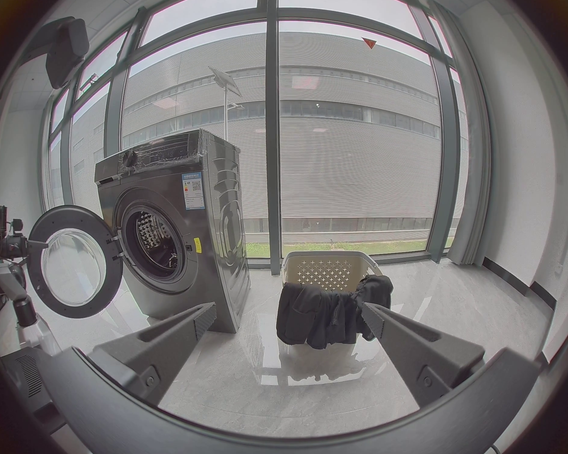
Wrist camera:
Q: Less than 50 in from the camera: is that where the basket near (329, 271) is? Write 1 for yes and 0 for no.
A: 1
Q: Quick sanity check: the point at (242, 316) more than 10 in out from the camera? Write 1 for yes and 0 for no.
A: 1
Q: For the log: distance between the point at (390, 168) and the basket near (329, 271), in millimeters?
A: about 924 mm
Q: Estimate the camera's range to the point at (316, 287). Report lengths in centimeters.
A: about 47.1 cm
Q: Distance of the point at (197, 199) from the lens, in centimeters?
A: about 43.4 cm
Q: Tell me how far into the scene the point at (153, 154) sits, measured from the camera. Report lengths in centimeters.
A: about 38.2 cm
